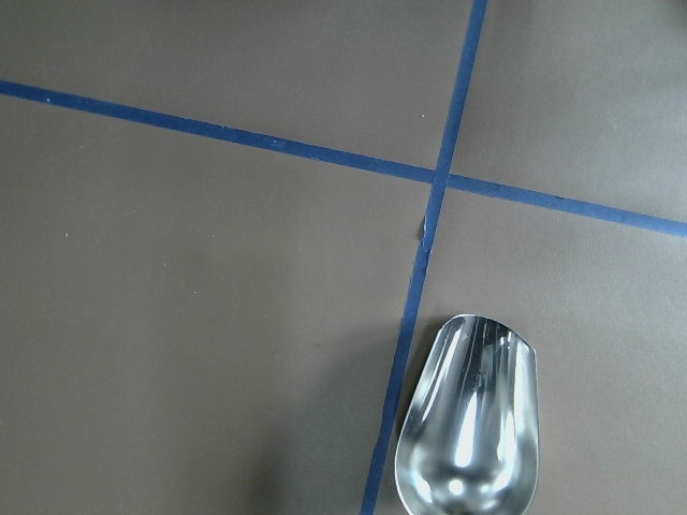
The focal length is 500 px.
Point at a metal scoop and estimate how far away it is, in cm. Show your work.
Pixel: (468, 442)
Opposite edges: (407, 415), (537, 415)
Apparent size = 537 - 407 = 130 px
Physical size: about 9.3 cm
Depth = focal length * physical size / apparent size = 500 * 9.3 / 130 = 35.8 cm
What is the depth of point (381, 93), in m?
0.355
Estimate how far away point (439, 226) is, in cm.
36.1
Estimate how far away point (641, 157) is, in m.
0.361
